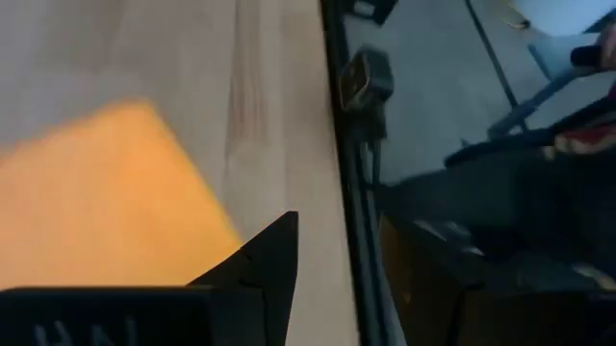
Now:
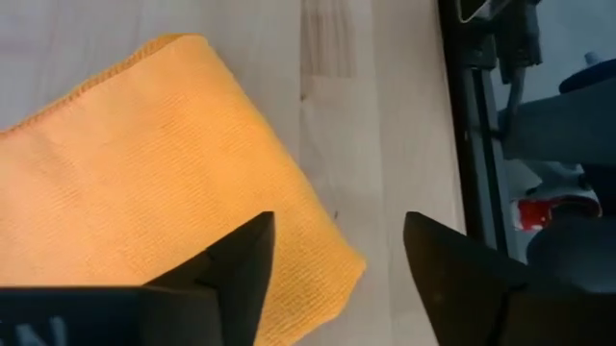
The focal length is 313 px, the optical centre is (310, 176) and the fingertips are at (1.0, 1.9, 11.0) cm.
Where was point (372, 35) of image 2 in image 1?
[281, 112]
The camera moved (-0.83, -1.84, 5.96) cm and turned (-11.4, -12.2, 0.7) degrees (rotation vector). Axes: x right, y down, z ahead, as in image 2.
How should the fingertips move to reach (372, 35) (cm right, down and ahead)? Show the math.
Match in image 1: (281, 112)
Lens distortion: small
Without the rotation = (281, 112) rotated by (11.4, 12.2, -0.7) degrees = (347, 43)
Parallax in x = 347 - 372 = -25 px
Pixels from centre = 347 - 310 = 37 px
Depth = (focal length × move right - pixels from centre × move ahead) / parallax = (313 × (-0.83) - 37 × 5.96) / (-25) = (-259.79 - 220.52) / (-25) = -480.31 / (-25) = 19.2 cm
Right of the camera ≈ 3.8 cm
Down from the camera ≈ -8.8 cm
From the fingertips = (right, down, depth) - fingertips = (3.8, -8.8, 19.2) - (1.0, 1.9, 11.0) = (2.8, -10.7, 8.2) cm
Between the fingers? no
